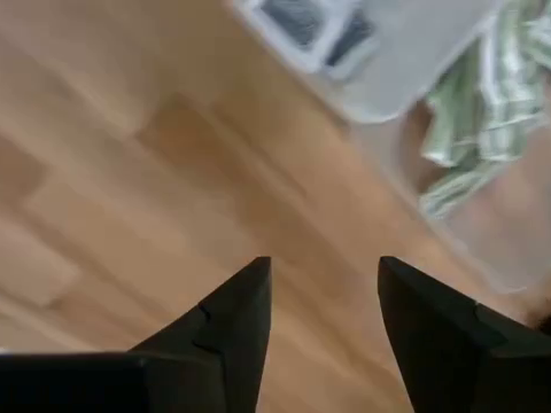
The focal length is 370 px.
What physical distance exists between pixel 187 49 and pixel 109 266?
143 millimetres

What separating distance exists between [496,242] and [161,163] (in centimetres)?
27.6

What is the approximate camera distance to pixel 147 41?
0.681 ft

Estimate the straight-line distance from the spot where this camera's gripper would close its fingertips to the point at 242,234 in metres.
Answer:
0.154

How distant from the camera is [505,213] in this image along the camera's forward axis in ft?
0.979

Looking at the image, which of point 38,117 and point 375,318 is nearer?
point 38,117

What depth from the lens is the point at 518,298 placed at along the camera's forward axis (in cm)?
33.8

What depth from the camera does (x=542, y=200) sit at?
0.299 meters

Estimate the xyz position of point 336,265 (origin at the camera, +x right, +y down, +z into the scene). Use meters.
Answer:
(0.047, 0.045, 0.282)

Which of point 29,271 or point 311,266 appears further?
point 311,266

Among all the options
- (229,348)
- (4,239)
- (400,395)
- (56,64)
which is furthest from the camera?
(400,395)

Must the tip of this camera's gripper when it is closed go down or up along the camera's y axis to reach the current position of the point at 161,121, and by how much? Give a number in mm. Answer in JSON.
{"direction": "up", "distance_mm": 69}

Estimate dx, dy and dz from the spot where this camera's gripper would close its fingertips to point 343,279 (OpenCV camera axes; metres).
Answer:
(0.037, 0.038, 0.179)

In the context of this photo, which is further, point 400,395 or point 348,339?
point 400,395

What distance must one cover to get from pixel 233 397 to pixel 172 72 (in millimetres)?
193

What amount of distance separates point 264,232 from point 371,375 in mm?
178

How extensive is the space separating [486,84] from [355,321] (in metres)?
0.200

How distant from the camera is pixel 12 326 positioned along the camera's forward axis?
9.61 inches

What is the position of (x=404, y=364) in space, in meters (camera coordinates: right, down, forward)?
(0.030, 0.037, 0.085)

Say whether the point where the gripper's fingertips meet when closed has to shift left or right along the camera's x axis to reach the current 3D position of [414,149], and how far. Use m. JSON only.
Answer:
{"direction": "right", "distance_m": 0.084}

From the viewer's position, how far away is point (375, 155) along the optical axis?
25.7 centimetres

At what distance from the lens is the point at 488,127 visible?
0.240 meters

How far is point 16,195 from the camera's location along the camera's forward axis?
220 mm

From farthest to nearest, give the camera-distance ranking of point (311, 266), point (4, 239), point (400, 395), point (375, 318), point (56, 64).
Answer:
point (400, 395) → point (375, 318) → point (311, 266) → point (4, 239) → point (56, 64)

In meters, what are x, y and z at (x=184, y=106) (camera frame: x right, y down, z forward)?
(-0.053, -0.059, 0.222)

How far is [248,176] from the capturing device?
0.244 metres

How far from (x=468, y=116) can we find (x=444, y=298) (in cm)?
20.2
